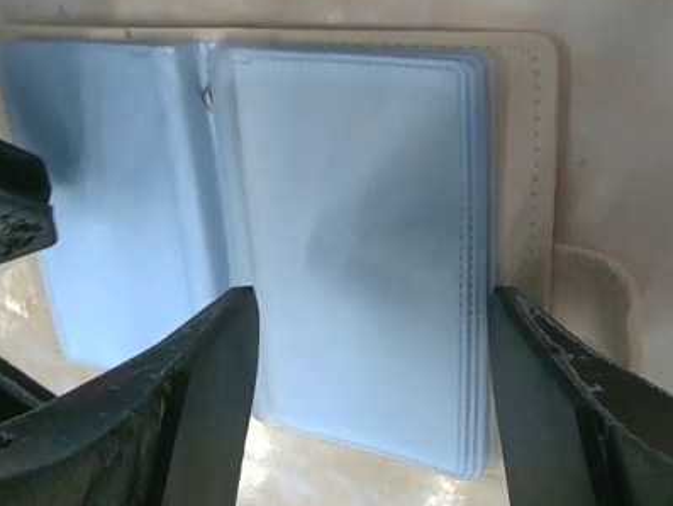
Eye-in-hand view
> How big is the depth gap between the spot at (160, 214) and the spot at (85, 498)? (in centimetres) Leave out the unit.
12.1
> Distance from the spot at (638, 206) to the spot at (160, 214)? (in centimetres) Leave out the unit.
11.4
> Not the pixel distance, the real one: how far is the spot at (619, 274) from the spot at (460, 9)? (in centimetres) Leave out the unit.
6.0
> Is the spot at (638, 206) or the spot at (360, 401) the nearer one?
spot at (638, 206)
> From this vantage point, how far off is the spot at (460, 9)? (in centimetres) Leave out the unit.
13.5
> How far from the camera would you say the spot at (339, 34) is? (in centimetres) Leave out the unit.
15.1
